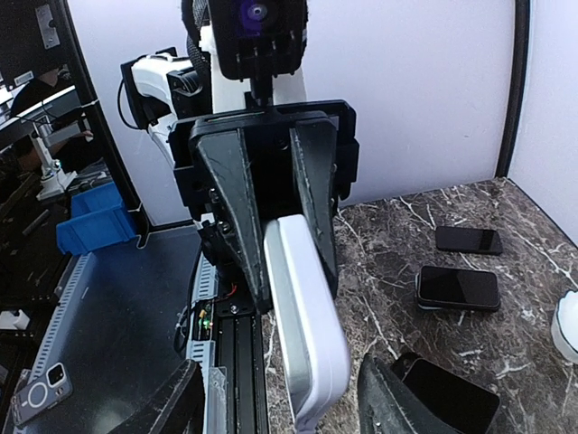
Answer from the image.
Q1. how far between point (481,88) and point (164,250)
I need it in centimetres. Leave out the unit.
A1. 87.1

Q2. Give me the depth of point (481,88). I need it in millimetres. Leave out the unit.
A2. 613

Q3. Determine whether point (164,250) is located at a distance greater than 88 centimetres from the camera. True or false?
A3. False

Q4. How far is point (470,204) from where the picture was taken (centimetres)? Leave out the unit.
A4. 64.9

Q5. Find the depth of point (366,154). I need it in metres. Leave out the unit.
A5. 0.697

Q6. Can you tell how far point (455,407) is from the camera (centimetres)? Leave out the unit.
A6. 31.2

